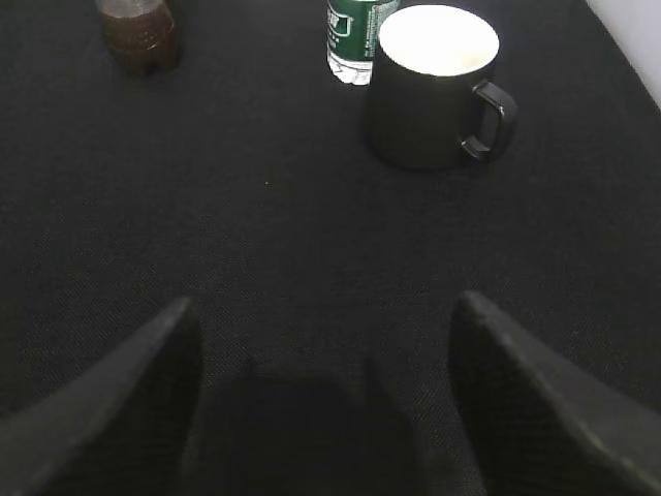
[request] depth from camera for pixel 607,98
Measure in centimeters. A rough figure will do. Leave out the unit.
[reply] 39
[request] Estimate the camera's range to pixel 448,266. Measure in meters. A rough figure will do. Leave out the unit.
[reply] 0.31
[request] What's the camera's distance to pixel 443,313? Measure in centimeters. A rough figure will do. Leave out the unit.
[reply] 29
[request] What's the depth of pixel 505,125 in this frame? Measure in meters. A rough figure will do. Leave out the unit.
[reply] 0.30
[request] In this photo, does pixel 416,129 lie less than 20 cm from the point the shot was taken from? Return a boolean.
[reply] False
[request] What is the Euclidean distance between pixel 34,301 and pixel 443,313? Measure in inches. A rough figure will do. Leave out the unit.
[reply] 9
